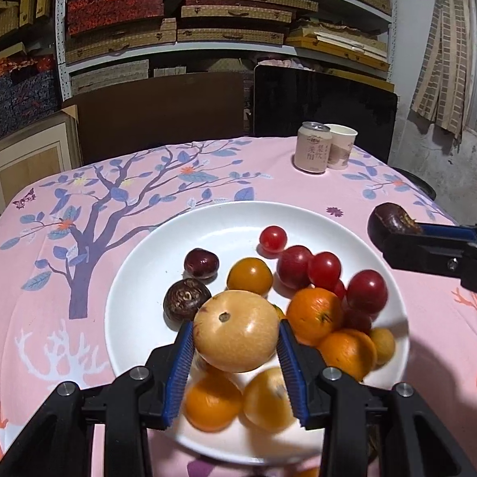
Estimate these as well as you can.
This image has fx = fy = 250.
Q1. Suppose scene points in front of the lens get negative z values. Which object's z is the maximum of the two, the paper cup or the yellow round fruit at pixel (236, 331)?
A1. the yellow round fruit

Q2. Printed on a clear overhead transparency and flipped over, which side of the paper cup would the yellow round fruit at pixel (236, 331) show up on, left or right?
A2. right

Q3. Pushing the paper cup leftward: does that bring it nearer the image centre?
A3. yes

